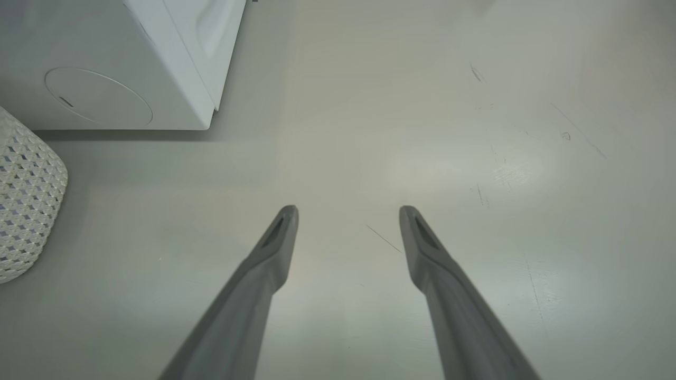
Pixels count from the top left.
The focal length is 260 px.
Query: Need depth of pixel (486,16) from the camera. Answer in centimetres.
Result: 57.6 cm
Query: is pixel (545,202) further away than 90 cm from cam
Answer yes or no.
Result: no
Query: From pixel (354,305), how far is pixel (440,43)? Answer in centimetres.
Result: 54.1 cm
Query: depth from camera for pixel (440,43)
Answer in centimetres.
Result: 52.4 cm
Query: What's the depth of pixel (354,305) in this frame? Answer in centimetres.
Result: 30.6 cm
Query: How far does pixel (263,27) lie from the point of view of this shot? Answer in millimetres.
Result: 513 mm
